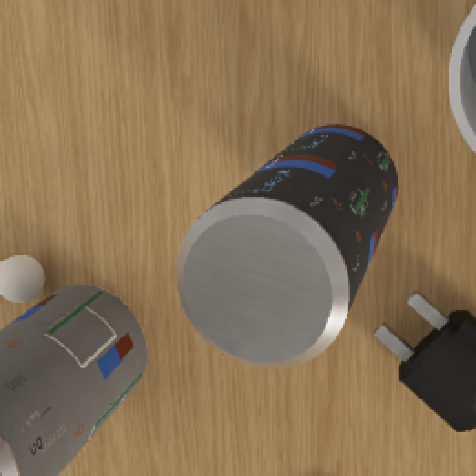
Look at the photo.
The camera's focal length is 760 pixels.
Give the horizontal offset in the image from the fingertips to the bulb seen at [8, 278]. left 11.5 cm
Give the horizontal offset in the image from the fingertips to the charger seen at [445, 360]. right 9.0 cm
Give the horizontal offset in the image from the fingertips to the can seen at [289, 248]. right 1.5 cm
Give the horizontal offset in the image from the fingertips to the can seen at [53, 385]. left 7.5 cm
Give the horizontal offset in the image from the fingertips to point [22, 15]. left 10.7 cm
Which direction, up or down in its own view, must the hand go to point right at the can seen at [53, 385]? down
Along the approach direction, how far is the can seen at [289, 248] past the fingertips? ~8.1 cm
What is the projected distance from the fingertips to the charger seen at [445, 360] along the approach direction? ~15.9 cm
